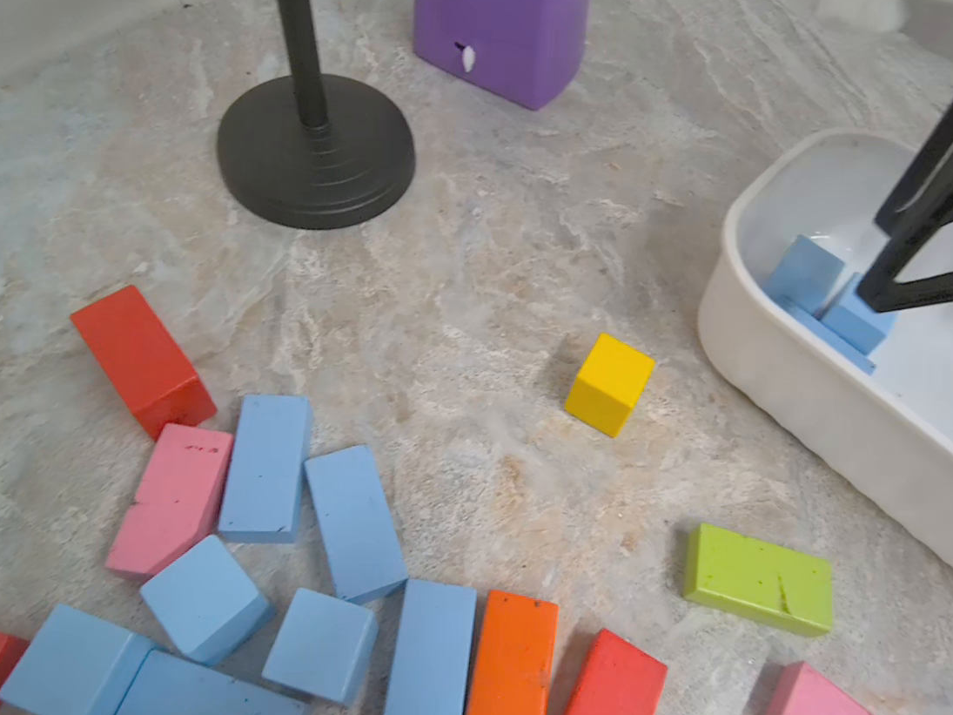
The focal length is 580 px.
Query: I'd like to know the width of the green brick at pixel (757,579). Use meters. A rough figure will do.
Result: Just about 0.03 m.
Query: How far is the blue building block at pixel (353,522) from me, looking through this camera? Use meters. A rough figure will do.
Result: Roughly 0.23 m from the viewpoint.
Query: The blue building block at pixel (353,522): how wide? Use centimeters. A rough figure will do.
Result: About 3 cm, judging by the image.
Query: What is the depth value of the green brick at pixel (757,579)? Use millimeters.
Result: Roughly 242 mm from the viewpoint.
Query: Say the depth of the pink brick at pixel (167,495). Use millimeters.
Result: It's roughly 229 mm from the lens.
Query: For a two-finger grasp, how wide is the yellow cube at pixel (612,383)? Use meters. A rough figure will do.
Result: It's about 0.03 m across.
